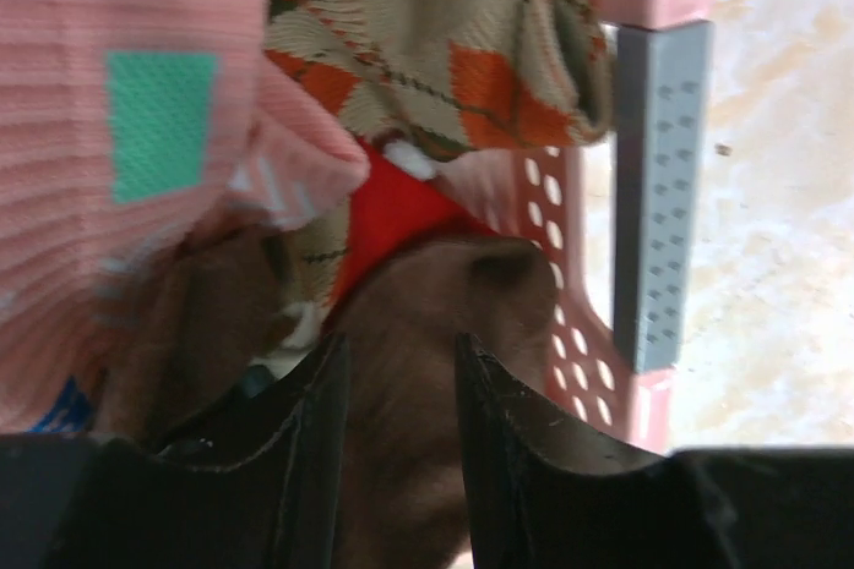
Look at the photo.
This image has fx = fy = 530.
Measured sideways from the fingers, the position of the pink cloth at pixel (18, 262) is 0.049 metres to the left.
The estimated depth of the pink cloth at pixel (18, 262) from the camera is 0.068 metres.
